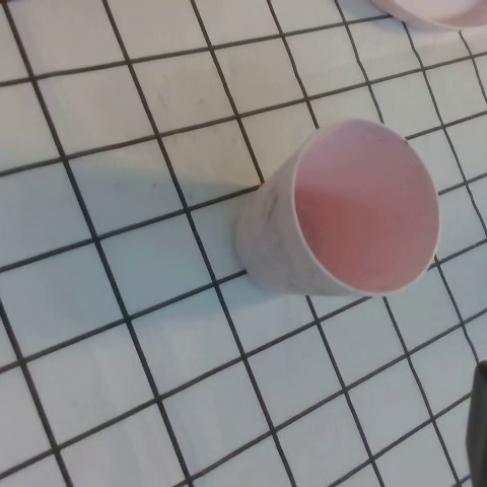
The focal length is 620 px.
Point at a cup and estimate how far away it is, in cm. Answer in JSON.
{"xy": [343, 222], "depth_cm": 34.6}
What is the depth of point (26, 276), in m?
0.29
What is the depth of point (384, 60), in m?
0.42
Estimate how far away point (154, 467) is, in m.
0.30
